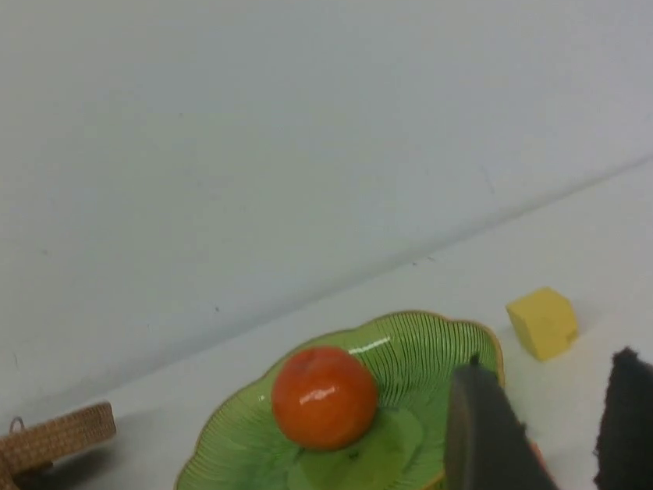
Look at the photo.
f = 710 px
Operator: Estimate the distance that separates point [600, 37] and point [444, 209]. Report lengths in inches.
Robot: 9.1
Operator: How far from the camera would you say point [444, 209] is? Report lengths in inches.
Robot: 31.6
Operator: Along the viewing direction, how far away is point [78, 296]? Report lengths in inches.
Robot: 32.9
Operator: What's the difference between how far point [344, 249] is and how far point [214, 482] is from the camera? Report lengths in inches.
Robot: 11.6
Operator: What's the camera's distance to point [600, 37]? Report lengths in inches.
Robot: 29.2
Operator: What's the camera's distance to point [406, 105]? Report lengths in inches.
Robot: 29.9
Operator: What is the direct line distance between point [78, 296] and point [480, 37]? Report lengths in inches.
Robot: 21.3
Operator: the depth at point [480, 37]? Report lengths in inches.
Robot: 29.0
